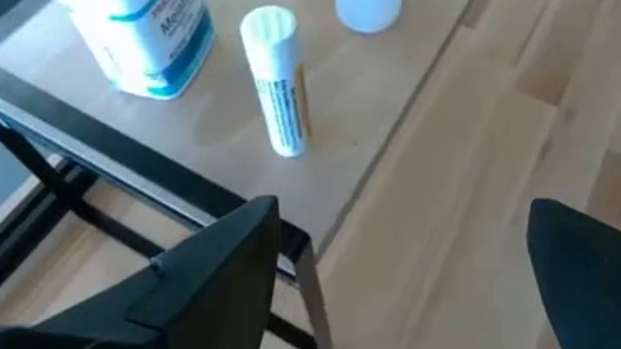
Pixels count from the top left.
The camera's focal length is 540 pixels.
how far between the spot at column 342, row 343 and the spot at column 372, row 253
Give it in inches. 2.4
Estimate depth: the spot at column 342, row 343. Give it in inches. 13.5
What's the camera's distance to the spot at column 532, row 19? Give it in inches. 17.5
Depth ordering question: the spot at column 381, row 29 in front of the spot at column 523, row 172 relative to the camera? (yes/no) Yes
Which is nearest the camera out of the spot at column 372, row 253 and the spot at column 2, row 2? spot at column 372, row 253
